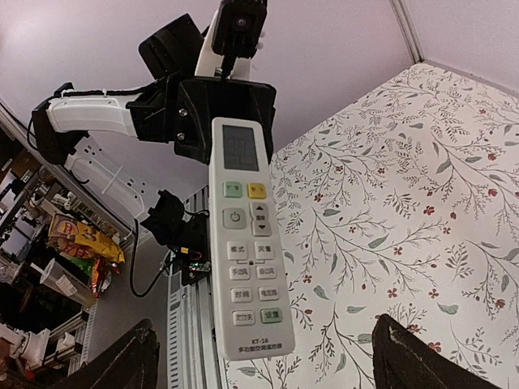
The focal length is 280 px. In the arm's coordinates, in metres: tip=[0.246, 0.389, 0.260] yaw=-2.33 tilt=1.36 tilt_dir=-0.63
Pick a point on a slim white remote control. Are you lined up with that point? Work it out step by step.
Slim white remote control: pixel (253, 315)
Going straight down, the gripper lands at: (387, 388)
Gap right in the picture ≈ -0.013 m
Gap up in the picture ≈ 0.017 m
Picture right, in the arm's axes = (cos(yaw), sin(yaw)) = (cos(-2.33), sin(-2.33)) = (-0.688, -0.725)
Picture up, in the arm's axes = (-sin(yaw), cos(yaw)) = (0.725, -0.688)
Move = gap right × picture right + gap up × picture up = -0.013 × (-0.688, -0.725) + 0.017 × (0.725, -0.688) = (0.021, -0.002) m
Target = tip + move = (0.246, 0.389) + (0.021, -0.002) = (0.267, 0.387) m
Length of the move = √(0.021² + (-0.002)²) = 0.021 m
Lined up (within 0.02 m)? 0.021 ≥ 0.02, so no
